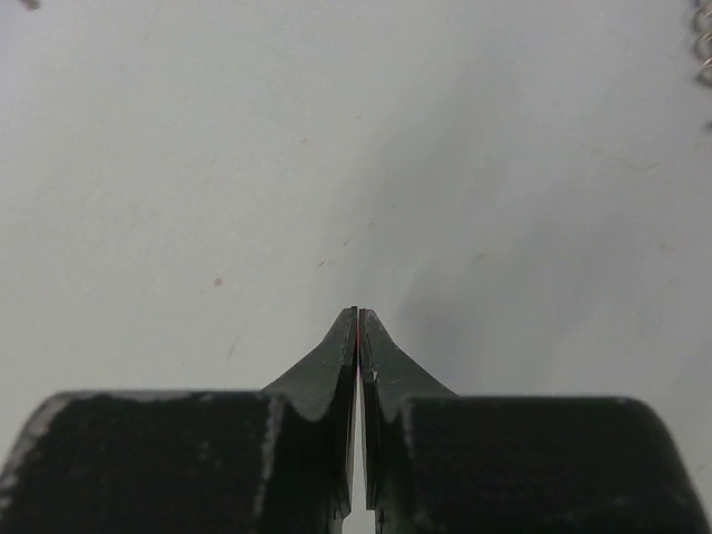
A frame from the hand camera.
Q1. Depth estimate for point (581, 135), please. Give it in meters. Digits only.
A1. 0.202

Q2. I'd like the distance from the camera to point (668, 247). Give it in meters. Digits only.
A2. 0.186

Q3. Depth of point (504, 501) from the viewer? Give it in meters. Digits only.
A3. 0.030

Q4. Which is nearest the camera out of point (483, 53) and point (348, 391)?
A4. point (348, 391)

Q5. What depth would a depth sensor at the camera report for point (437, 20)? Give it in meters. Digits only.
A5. 0.227

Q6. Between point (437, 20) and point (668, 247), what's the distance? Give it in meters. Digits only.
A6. 0.158

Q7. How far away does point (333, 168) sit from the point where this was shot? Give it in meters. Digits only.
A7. 0.227

